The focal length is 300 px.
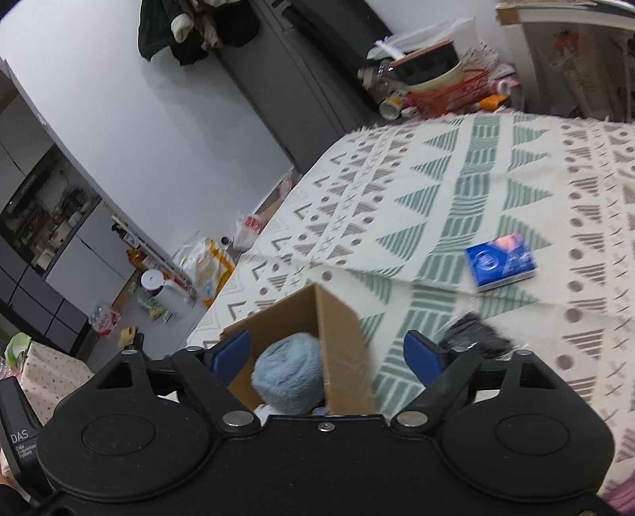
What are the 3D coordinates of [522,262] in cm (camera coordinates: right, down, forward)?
(19.8, 0.1, 25.3)

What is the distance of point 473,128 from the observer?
0.466 meters

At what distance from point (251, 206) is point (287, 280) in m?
1.192

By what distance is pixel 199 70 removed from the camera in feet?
3.890

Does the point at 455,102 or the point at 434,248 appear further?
the point at 455,102

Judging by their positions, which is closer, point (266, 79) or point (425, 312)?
point (425, 312)

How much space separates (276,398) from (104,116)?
1.368 meters

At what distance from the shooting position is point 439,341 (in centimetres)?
27.8

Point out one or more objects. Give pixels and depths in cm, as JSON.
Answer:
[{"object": "blue packet", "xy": [502, 262], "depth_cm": 26.4}, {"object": "box", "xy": [341, 349], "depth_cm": 25.6}, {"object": "plush toy", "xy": [290, 377], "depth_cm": 26.7}, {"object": "cream patterned cloth", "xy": [457, 191], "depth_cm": 40.0}]

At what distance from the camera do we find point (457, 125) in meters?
0.492

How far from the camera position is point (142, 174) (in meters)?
1.115

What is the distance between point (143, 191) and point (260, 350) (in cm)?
114.9

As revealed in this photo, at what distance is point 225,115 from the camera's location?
4.472ft

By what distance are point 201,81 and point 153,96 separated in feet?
0.891

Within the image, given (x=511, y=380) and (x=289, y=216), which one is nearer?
(x=511, y=380)

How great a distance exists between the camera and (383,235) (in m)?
0.431

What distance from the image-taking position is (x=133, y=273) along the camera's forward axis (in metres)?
2.095

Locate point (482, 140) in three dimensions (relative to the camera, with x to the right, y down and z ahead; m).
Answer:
(0.273, -0.213, 0.437)
